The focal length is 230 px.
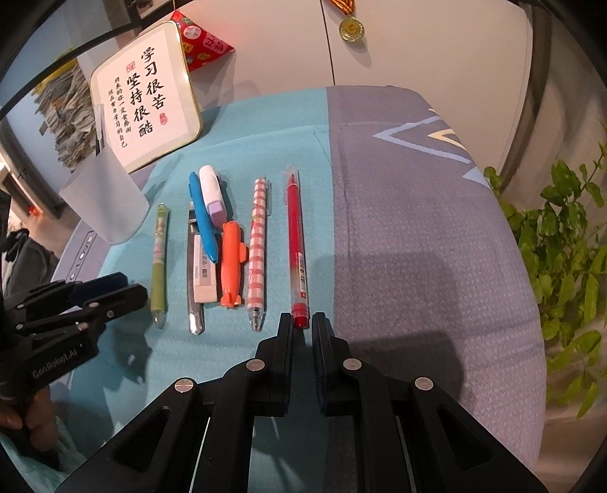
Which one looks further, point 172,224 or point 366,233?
point 172,224

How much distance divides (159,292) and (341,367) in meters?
0.145

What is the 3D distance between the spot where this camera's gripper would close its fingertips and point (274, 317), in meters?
0.018

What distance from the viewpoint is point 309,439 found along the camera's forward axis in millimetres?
94

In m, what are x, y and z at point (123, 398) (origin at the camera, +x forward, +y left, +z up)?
(0.113, 0.134, -0.105)

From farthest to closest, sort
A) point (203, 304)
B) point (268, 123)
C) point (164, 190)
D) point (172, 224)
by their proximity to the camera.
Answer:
1. point (268, 123)
2. point (164, 190)
3. point (172, 224)
4. point (203, 304)

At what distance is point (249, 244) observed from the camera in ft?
0.550

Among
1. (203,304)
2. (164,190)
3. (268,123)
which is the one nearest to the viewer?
(203,304)

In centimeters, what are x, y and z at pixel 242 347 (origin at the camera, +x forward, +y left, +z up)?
(12.8, 3.5, -5.2)

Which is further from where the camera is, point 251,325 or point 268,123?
point 268,123

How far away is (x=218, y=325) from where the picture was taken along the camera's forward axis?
13.8 centimetres

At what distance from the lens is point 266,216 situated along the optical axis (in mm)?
179

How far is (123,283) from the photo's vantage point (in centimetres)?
16.0

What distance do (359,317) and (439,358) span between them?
0.175 ft

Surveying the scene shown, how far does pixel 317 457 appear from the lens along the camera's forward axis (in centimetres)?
8.8

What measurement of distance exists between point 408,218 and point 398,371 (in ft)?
0.349

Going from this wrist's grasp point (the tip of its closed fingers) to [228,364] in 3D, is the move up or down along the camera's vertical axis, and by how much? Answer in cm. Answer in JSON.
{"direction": "down", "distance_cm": 2.5}

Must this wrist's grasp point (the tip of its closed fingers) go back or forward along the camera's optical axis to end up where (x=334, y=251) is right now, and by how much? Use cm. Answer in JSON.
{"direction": "forward", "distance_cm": 2.3}

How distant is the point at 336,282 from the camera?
14.0cm

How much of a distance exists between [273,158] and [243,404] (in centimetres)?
21.9

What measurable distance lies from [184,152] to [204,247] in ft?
0.718

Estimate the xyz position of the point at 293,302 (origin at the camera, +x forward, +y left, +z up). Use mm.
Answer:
(136, 5, -25)

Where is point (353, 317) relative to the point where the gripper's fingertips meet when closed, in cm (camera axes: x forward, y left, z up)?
(-0.2, -2.8, 0.4)

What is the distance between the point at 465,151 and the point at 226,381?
287 mm

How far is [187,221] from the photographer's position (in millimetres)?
196

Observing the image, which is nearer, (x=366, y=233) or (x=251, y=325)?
(x=251, y=325)

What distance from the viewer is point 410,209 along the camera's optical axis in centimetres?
16.0
